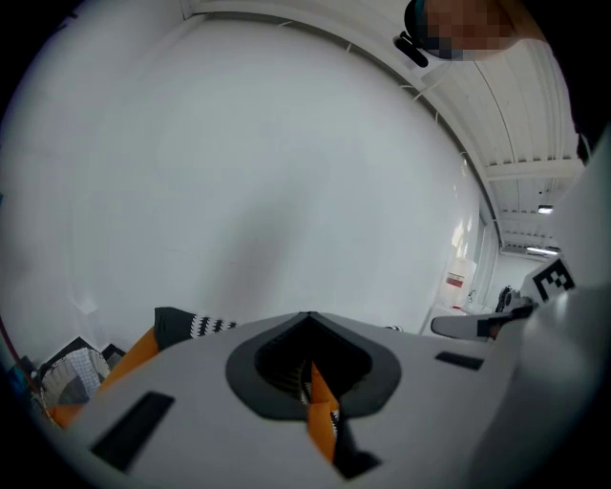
[request] What's the camera's distance to the surface at (317, 184) (cm)?
[reply] The camera is 60.4 cm from the surface at (317, 184).
[request] Check which of the surface at (433, 201) and the surface at (204, 246) is farther from the camera.
[reply] The surface at (433, 201) sits farther back.
[request] What's the camera's distance to the surface at (262, 149) (cm)?
[reply] Maybe 52.3 cm.
[request] Looking at this photo, would you say the surface at (217, 309) is nearer to the camera than the surface at (379, 287)?
[reply] yes
